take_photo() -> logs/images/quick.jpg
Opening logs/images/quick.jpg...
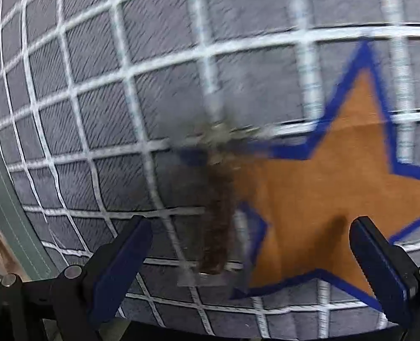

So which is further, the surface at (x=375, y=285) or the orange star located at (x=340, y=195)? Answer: The more distant is the orange star located at (x=340, y=195).
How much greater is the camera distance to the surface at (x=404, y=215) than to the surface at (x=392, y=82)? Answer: The gap is 0.9 inches.
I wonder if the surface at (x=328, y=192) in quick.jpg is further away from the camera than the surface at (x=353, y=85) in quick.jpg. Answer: Yes.
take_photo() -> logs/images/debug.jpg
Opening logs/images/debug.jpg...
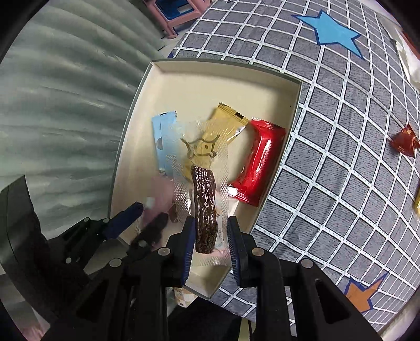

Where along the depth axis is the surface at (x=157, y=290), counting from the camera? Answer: I'd estimate 1.9 inches.
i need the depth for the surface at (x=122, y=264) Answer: I'd estimate 2.4 inches.
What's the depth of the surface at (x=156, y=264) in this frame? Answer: Around 2.5 inches.
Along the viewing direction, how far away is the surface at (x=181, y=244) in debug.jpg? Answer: That's 3.2 inches.
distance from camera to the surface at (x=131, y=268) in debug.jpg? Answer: Roughly 2.5 inches.
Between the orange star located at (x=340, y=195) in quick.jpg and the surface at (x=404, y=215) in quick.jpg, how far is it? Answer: Estimated: 1.7 inches.
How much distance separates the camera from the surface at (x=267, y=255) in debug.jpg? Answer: Close to 2.7 inches.
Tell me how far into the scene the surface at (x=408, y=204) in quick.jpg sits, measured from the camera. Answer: I'd estimate 4.2 inches.
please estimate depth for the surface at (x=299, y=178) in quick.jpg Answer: It's roughly 4.8 inches from the lens.
